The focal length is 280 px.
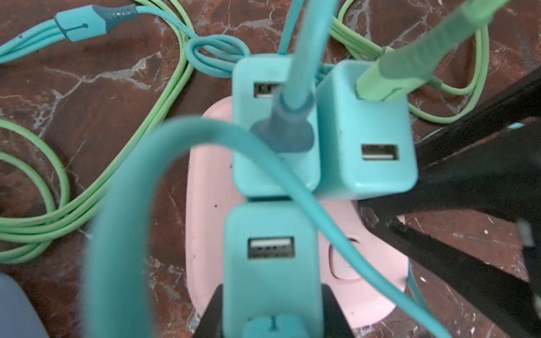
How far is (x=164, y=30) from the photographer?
0.552 feet

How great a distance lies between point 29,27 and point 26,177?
0.277ft

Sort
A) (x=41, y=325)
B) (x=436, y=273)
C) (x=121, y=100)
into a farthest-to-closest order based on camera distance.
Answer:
(x=121, y=100)
(x=41, y=325)
(x=436, y=273)

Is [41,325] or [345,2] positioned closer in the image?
[41,325]

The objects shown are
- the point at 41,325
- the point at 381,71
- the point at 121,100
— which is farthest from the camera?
the point at 121,100

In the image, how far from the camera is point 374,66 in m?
0.07

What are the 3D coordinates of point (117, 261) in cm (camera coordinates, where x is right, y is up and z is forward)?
(-2.0, -1.1, 3.9)

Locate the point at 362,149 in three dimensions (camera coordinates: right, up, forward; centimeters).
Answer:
(2.8, 0.6, 8.4)

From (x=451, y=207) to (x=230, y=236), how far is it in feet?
0.21

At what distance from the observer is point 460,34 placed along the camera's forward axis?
59 millimetres

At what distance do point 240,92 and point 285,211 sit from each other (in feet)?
0.11

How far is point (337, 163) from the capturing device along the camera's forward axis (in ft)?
0.27

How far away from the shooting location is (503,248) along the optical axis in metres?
0.16

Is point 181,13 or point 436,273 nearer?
point 436,273

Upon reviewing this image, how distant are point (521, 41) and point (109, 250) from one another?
256 mm

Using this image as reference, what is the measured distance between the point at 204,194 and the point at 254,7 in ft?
0.39

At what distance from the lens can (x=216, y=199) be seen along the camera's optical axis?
12.3cm

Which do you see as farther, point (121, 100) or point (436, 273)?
point (121, 100)

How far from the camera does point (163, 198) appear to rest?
0.510ft

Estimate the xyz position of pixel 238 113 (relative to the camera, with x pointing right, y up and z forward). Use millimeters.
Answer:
(-9, 16, 81)

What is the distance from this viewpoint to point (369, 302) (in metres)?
0.12

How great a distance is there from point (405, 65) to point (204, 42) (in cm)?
12.3

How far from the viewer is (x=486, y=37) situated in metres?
0.17
